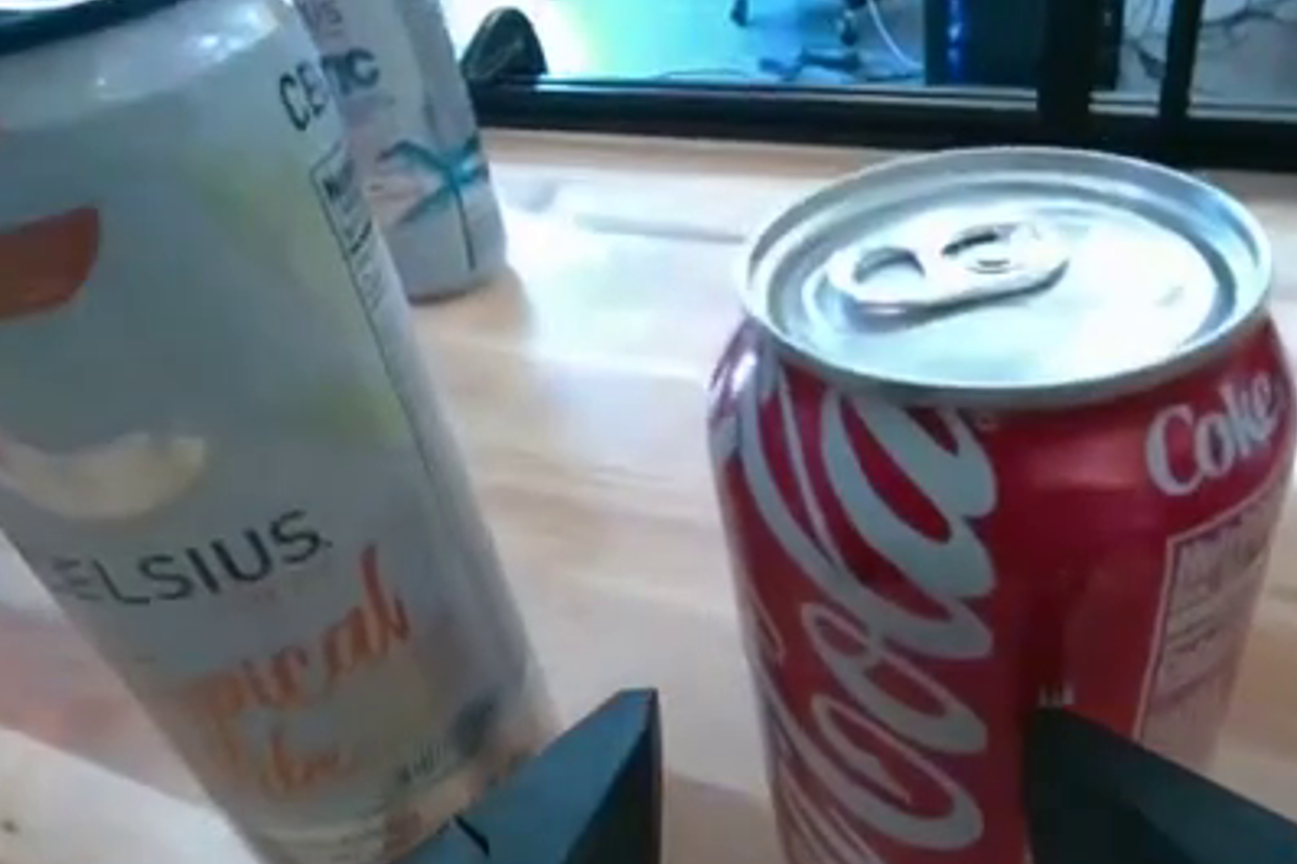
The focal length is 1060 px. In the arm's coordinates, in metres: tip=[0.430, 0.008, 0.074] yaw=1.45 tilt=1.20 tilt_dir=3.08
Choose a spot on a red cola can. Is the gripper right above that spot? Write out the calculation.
Red cola can: at (1015, 562)
Going straight down, the gripper lands at: (886, 844)
Gap right in the picture ≈ 0.015 m
Gap up in the picture ≈ 0.004 m
Picture right, in the arm's axes = (cos(yaw), sin(yaw)) = (cos(1.45), sin(1.45)) = (0.121, 0.993)
Picture up, in the arm's axes = (-sin(yaw), cos(yaw)) = (-0.993, 0.121)
Move = gap right × picture right + gap up × picture up = 0.015 × (0.121, 0.993) + 0.004 × (-0.993, 0.121) = (-0.002, 0.015) m
Goal = tip + move = (0.430, 0.008) + (-0.002, 0.015) = (0.428, 0.023) m
Length of the move = √((-0.002)² + 0.015²) = 0.015 m
Lined up (within 0.02 m)? 0.015 < 0.02, so yes
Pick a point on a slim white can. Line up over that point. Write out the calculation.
Slim white can: at (164, 464)
Going straight down, the gripper lands at: (886, 844)
Gap right in the picture ≈ -0.073 m
Gap up in the picture ≈ 0.023 m
Picture right, in the arm's axes = (cos(yaw), sin(yaw)) = (cos(1.45), sin(1.45)) = (0.121, 0.993)
Picture up, in the arm's axes = (-sin(yaw), cos(yaw)) = (-0.993, 0.121)
Move = gap right × picture right + gap up × picture up = -0.073 × (0.121, 0.993) + 0.023 × (-0.993, 0.121) = (-0.032, -0.070) m
Goal = tip + move = (0.430, 0.008) + (-0.032, -0.070) = (0.398, -0.062) m
Length of the move = √((-0.032)² + (-0.070)²) = 0.077 m
Lined up to begin with (within 0.02 m)? 0.077 ≥ 0.02, so no
